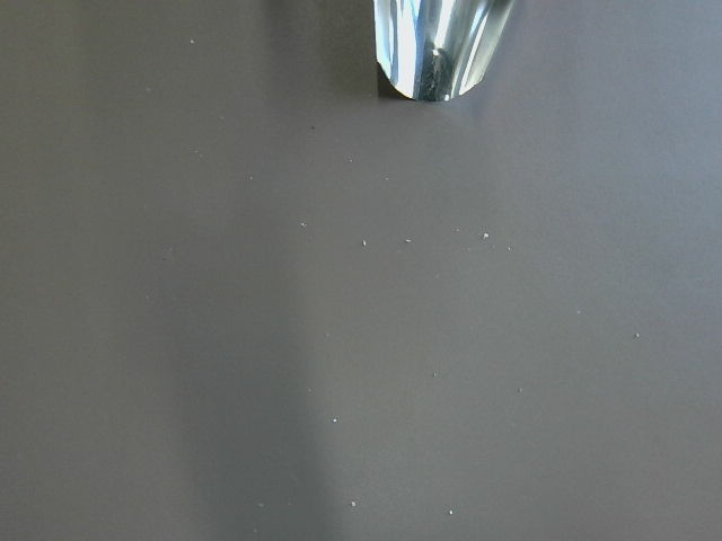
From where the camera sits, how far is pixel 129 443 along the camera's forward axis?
0.35 meters

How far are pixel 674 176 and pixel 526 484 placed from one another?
0.23m

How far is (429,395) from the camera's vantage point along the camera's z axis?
0.35 m

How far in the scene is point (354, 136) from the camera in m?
0.34

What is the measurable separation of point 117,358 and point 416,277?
207mm

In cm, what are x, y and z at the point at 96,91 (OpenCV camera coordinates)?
(-17.5, -11.6, 34.2)

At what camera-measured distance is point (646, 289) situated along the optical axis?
1.131 feet

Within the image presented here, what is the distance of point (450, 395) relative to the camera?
0.35 metres

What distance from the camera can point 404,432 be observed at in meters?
0.35

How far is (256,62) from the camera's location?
341 mm

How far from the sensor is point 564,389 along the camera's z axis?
1.141 feet

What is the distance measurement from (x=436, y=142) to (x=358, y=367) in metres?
0.16

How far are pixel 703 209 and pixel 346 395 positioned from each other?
0.27 metres

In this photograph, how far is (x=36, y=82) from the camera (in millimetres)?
342

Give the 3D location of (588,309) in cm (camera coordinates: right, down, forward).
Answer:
(15.0, 2.7, 34.6)

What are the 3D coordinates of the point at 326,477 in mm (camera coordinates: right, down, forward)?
(-24, 140, 351)

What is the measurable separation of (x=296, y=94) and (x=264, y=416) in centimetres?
21.5

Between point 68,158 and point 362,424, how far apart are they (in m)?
0.26
